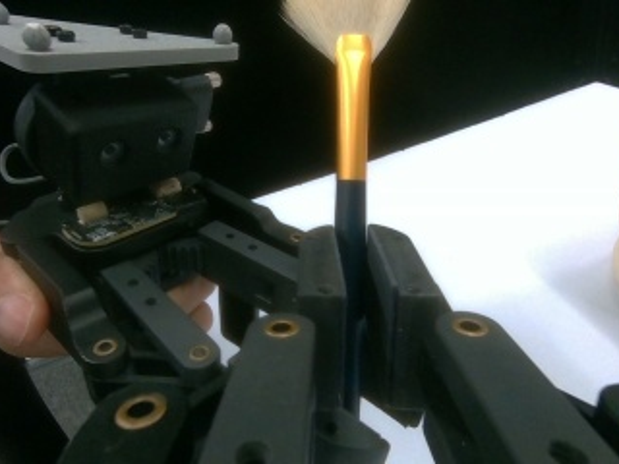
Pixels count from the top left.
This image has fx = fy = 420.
[request] Is it more than 20 centimetres from the camera to point (349, 238)? Reply YES or NO.
[reply] NO
[request] depth of the brush near (351, 107)
In cm, please. Tell me briefly.
[reply] Roughly 8.9 centimetres.
[request] depth from camera for point (587, 318)
In cm, please. Tell me briefly.
[reply] It's roughly 24.5 centimetres from the lens.
[request] So how far away from us is point (103, 366) in this picture? In cm, please. Tell me briefly.
[reply] It's 10.1 centimetres away.
[request] What's nearer the camera in this picture, point (72, 186) or point (364, 300)? Tell me briefly.
[reply] Point (364, 300) sits closer.
[request] Point (507, 142) — depth? In cm, please. Tell me briefly.
[reply] Approximately 42.4 centimetres.
[request] what depth is point (351, 128) at
In cm, please. Tell me briefly.
[reply] Somewhere near 8.8 centimetres.
